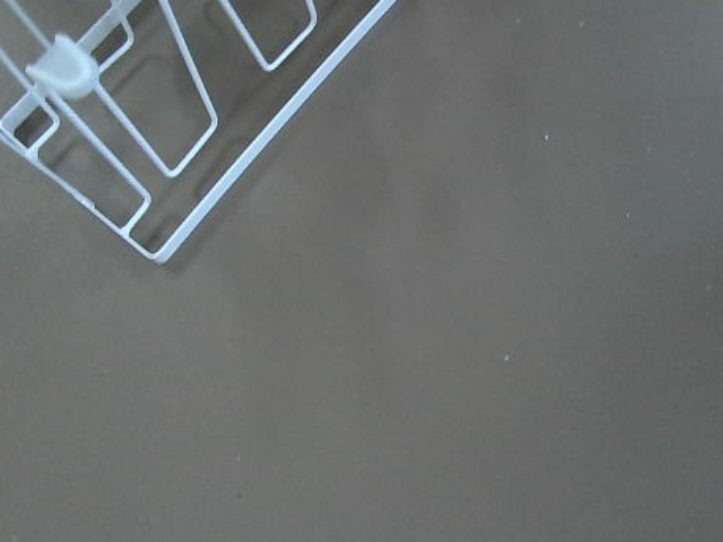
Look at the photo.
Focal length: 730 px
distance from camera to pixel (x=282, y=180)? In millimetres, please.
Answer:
443
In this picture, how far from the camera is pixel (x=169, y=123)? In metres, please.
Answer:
0.455
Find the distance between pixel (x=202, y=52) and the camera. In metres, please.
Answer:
0.463
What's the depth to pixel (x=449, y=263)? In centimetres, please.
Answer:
42.3
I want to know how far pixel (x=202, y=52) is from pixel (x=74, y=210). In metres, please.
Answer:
0.125
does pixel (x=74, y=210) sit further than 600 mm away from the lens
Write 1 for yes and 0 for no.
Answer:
0
